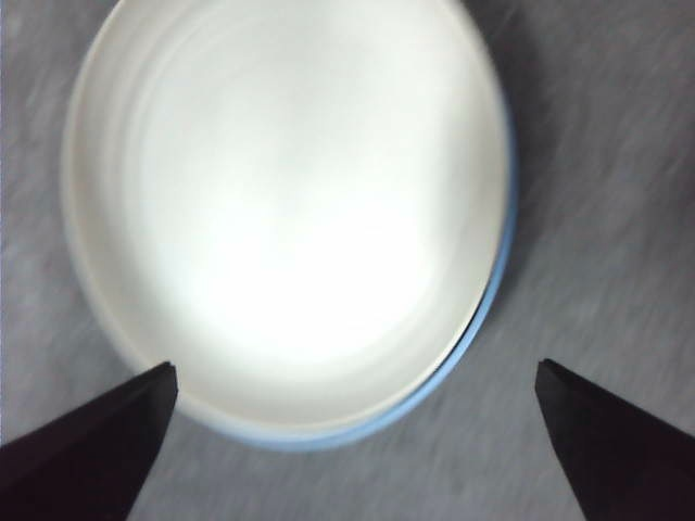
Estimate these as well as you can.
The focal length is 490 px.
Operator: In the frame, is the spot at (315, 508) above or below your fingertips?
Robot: In the frame, the spot at (315, 508) is below the fingertips.
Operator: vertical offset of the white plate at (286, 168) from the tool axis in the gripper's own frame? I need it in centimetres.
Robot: About 2.8 centimeters up.
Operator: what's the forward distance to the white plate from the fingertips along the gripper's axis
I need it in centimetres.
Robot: That'd be 13.0 centimeters.
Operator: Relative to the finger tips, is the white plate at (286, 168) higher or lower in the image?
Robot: The white plate at (286, 168) is higher in the image.
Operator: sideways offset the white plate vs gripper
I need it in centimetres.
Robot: My estimate is 3.4 centimeters to the left.
